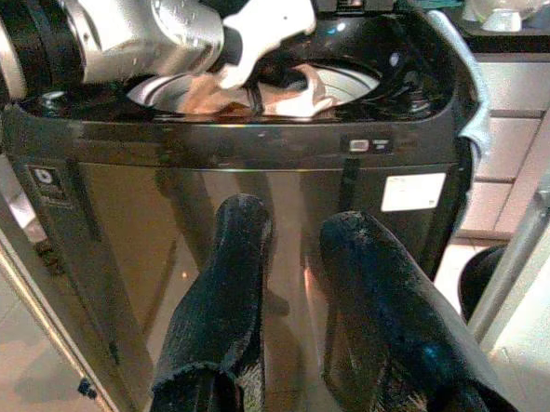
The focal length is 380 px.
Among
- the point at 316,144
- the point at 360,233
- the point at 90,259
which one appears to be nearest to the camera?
the point at 360,233

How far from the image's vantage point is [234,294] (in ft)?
0.21

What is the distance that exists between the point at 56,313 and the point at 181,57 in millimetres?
430

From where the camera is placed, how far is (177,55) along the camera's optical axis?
291mm

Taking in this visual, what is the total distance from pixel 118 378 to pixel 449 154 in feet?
2.29

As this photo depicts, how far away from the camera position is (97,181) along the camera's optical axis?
437mm

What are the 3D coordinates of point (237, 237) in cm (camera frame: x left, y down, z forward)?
(0.8, 0.7, 8.3)

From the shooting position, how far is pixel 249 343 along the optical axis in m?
0.06

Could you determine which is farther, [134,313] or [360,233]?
[134,313]

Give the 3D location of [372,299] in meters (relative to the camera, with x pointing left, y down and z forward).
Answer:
(-0.017, 0.017, 0.067)

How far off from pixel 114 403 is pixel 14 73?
0.67 m

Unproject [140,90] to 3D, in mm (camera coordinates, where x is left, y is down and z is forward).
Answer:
(175, -150, 482)

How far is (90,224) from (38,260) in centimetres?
8.9

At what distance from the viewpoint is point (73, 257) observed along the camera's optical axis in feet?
1.70

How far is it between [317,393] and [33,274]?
1.801 feet

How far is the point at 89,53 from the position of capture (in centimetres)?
24.8

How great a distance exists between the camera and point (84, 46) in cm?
24.4

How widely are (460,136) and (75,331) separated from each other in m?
0.60

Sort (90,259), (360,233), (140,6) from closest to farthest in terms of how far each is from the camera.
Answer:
(360,233)
(140,6)
(90,259)

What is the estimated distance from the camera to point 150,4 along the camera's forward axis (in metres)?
0.27

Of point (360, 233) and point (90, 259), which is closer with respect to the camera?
point (360, 233)

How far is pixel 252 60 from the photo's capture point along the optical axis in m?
0.34

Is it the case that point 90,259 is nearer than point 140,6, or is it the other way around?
point 140,6
